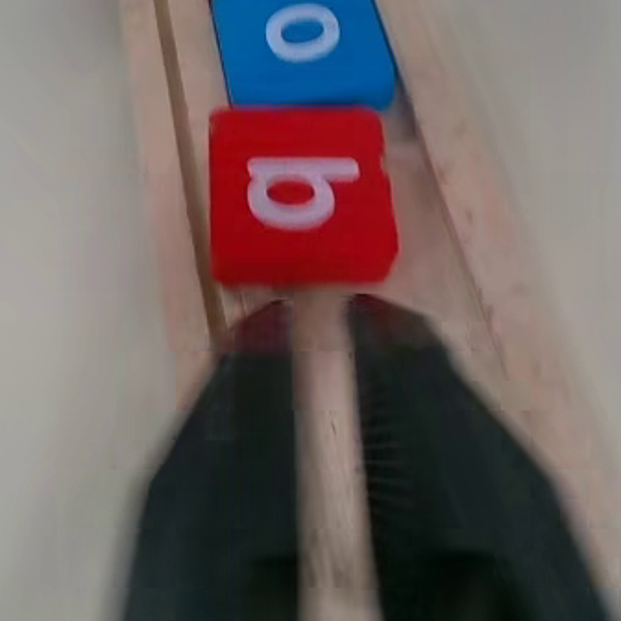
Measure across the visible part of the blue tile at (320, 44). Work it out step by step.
Physical size ~ 2.9 cm
Edges: (222, 63), (383, 33)
Size in pixels = sqrt((383 - 222)**2 + (63 - 33)**2) = 164 px
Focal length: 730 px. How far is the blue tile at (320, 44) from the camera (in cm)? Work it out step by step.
Distance = focal length * physical size / size in pixels = 730 * 2.9 / 164 = 12.9 cm
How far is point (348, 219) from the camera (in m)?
0.110
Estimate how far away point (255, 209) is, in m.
0.110
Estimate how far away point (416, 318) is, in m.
0.095
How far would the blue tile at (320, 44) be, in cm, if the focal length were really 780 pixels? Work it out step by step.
Distance = focal length * physical size / size in pixels = 780 * 2.9 / 164 = 13.8 cm
